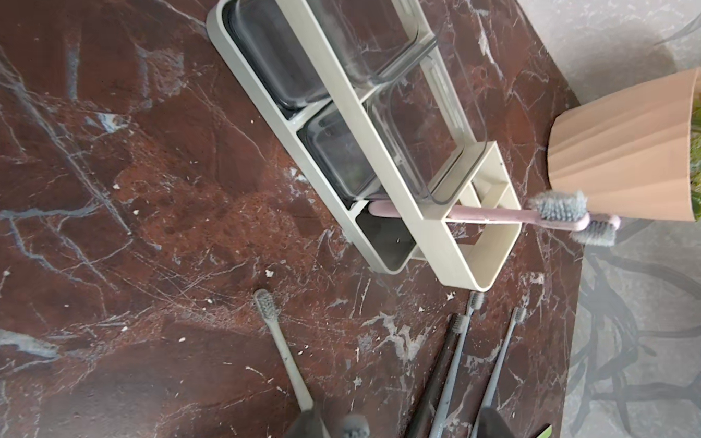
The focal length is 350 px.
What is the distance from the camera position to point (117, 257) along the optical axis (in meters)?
0.21

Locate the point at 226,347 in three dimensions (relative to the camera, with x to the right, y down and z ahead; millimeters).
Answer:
(-81, 81, 248)

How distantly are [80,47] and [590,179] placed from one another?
56.1 cm

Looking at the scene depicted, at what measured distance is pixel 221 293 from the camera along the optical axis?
0.25 metres

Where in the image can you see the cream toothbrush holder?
(470, 265)

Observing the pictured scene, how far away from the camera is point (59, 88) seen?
0.660 feet

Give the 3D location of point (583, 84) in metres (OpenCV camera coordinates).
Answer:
(0.436, -0.235, 0.604)

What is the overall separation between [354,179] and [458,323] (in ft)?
0.69

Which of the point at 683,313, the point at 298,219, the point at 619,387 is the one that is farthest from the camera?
the point at 619,387

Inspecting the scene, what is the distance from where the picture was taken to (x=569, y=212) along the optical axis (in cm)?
14.2

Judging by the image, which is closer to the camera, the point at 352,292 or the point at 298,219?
the point at 298,219

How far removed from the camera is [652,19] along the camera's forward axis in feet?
1.48

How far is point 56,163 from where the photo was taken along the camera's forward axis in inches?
7.89

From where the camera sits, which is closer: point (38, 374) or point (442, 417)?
point (38, 374)

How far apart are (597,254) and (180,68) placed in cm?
79.9

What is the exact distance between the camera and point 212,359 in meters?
0.24

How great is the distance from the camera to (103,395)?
0.21 m

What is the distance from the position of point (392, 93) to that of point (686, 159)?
16.25 inches
